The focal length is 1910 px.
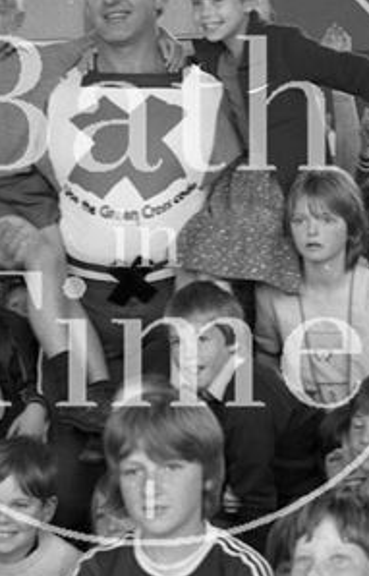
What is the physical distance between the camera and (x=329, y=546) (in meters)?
2.88

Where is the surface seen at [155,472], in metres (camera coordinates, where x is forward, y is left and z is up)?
(2.90, 0.04, -0.28)

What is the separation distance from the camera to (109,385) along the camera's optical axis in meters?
3.67

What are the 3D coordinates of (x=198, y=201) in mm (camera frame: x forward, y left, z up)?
(3820, -27, 172)

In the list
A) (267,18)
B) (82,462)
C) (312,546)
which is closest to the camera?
(312,546)

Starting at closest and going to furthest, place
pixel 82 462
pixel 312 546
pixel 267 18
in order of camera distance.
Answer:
pixel 312 546
pixel 82 462
pixel 267 18

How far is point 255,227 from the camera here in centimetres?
386

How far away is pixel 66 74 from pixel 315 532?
1.32m

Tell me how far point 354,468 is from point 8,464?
613mm

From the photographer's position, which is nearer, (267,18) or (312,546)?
(312,546)

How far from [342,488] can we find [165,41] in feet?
3.32

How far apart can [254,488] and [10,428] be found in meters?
0.56

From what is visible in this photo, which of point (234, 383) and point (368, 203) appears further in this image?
point (368, 203)

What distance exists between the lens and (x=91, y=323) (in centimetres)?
375

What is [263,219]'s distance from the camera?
3868mm

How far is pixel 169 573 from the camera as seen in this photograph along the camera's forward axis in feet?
9.53

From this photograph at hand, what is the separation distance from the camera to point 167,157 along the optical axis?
378 cm

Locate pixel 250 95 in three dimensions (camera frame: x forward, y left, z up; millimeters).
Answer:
(3949, -136, 398)

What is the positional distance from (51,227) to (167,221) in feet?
0.87

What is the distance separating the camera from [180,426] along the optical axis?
292 cm

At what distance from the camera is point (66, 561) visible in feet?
10.8

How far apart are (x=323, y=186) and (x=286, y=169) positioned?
0.20 metres
